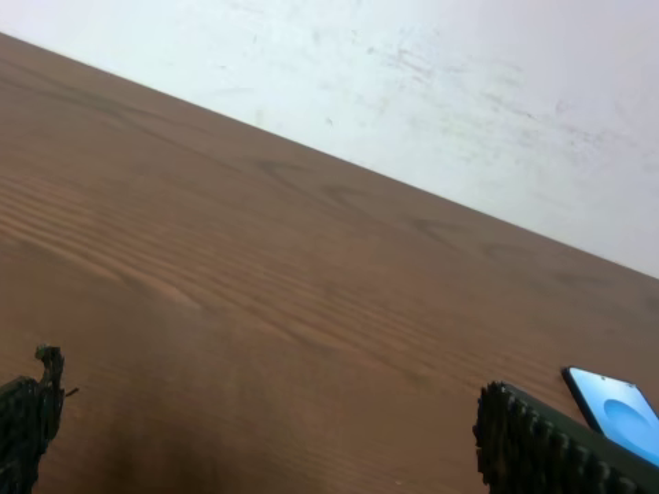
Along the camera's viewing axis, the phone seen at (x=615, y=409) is fourteen inches out.
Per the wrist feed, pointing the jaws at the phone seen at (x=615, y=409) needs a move down.
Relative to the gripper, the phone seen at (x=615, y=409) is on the right.
